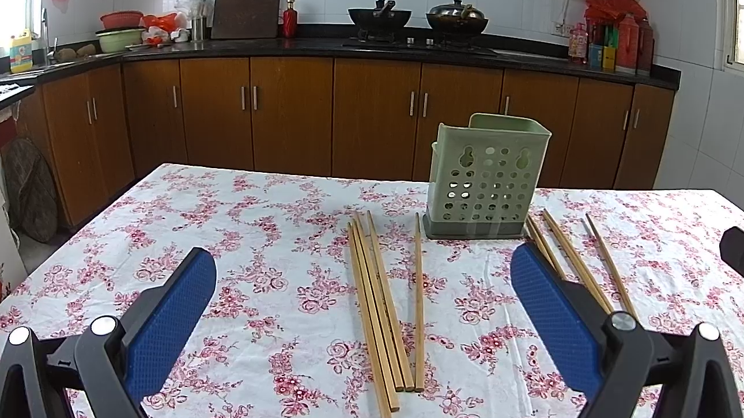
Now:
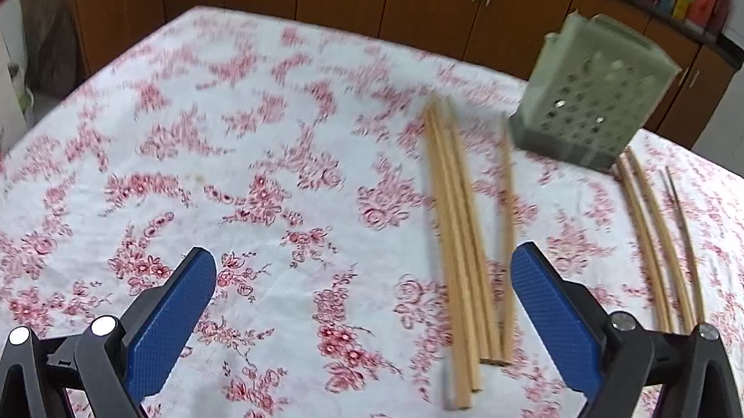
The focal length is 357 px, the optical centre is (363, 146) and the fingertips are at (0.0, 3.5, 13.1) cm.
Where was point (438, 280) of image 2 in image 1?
[360, 341]
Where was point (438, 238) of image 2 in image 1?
[359, 313]
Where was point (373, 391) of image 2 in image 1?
[316, 415]
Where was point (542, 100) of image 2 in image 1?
[437, 196]
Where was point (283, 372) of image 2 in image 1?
[251, 407]
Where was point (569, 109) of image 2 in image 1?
[461, 197]
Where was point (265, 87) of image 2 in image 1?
[224, 225]
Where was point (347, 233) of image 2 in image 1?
[291, 318]
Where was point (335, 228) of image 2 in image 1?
[282, 315]
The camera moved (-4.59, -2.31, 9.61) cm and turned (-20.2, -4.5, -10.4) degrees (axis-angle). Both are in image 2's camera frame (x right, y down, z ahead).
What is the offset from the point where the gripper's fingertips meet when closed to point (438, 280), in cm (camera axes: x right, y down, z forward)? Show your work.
Same point in image 1: (360, 341)
Lens distortion: too large to triangulate
Estimated depth ≈ 20.3 cm
Right of the camera ≈ 4.6 cm
Down from the camera ≈ 8.2 cm
From the fingertips = (right, down, depth) - fingertips = (4.6, 8.2, 20.3) - (0.0, 3.5, 13.1) = (4.6, 4.7, 7.2) cm
Between the fingers? no
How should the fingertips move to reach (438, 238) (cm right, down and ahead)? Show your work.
Same point in image 1: (359, 313)
Lens distortion: too large to triangulate
Estimated depth ≈ 22.9 cm
Right of the camera ≈ 5.0 cm
Down from the camera ≈ 6.1 cm
From the fingertips = (right, down, depth) - fingertips = (5.0, 6.1, 22.9) - (0.0, 3.5, 13.1) = (5.0, 2.6, 9.8) cm
Between the fingers? no
